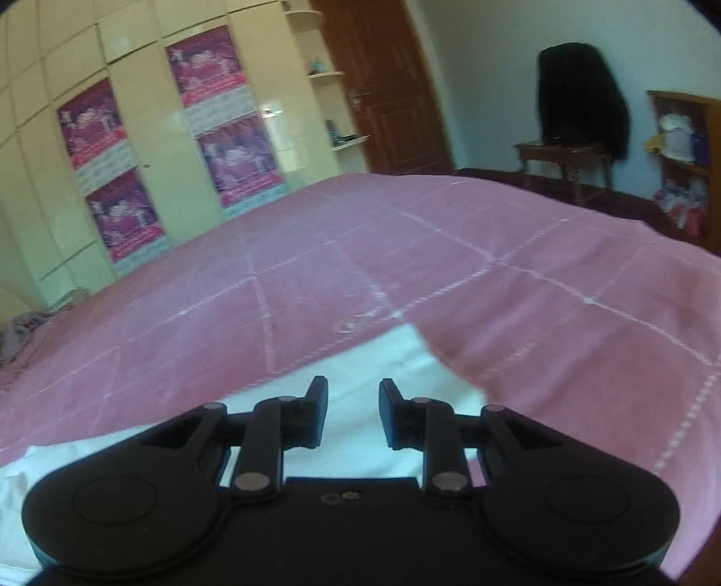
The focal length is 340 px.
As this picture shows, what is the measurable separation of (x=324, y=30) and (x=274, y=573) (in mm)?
2728

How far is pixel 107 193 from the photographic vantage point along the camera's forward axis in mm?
1428

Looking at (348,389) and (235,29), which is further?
(235,29)

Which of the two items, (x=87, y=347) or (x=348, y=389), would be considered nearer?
(x=348, y=389)

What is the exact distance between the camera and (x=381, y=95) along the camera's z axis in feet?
7.202

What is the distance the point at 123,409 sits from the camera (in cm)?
35.8

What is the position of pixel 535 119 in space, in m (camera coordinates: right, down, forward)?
(1.170, -1.217, 1.701)

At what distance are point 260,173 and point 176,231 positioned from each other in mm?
577

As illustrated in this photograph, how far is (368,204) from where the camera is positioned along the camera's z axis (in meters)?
0.740

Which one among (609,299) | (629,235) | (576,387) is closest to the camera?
(576,387)

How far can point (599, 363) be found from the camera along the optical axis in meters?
0.198

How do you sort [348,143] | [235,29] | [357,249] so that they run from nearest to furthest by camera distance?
[357,249], [235,29], [348,143]

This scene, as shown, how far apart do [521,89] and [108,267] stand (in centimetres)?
278.7

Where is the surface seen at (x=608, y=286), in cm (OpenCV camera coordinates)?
(24.7, -2.1, 25.9)

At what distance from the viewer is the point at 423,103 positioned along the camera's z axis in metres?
2.329

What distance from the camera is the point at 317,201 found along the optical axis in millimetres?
954

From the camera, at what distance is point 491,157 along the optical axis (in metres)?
2.255

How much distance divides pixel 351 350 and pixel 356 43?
8.507 ft

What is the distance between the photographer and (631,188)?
126.2 centimetres

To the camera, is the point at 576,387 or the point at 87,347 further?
the point at 87,347

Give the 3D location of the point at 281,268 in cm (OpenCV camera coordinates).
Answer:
(-12.7, -6.8, 57.3)

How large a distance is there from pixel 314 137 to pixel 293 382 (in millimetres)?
1821

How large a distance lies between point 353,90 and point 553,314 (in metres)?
2.450
